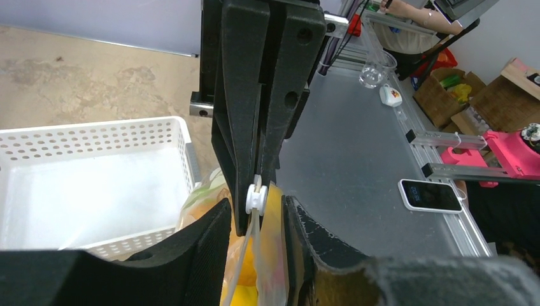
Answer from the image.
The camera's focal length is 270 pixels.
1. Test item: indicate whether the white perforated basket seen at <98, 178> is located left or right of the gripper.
left
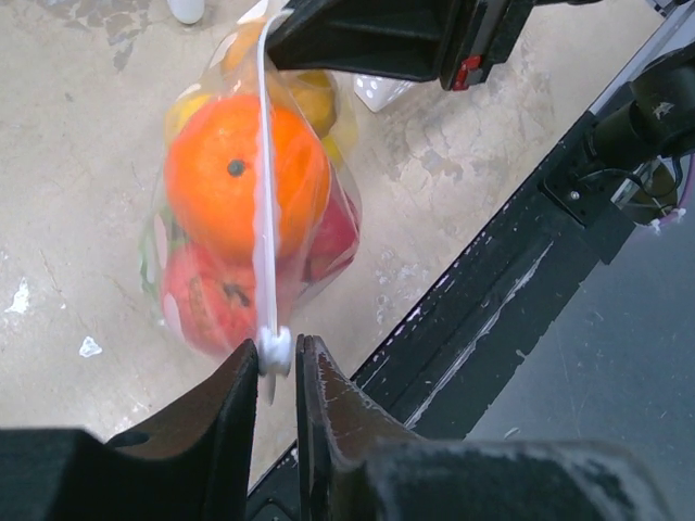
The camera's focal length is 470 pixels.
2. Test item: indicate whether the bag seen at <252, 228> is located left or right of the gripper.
left
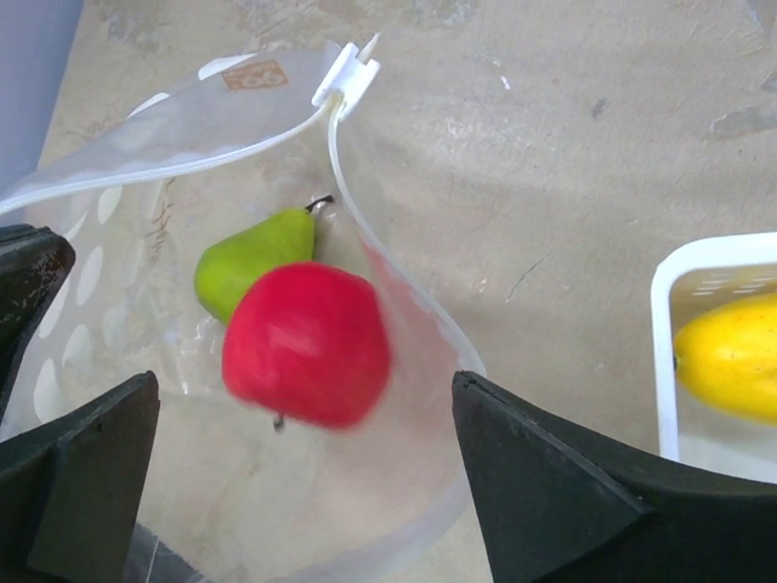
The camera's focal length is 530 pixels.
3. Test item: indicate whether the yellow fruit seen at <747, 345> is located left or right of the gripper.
right
